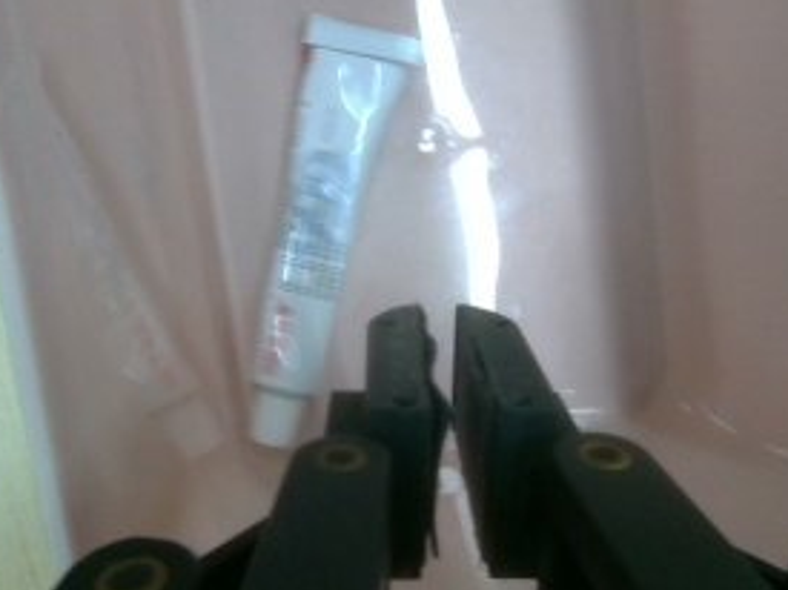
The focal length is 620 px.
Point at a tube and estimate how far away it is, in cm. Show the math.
Position in the image: (328, 242)
Edge pixels: (309, 393), (362, 27)
Apparent span = √((362 - 309)² + (393 - 27)²) = 370 px
Physical span ≈ 11.3 cm
Depth = focal length · physical span / apparent span = 620 · 11.3 / 370 = 18.9 cm
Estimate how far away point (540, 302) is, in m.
0.21
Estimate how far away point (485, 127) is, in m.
0.20
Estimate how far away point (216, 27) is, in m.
0.19
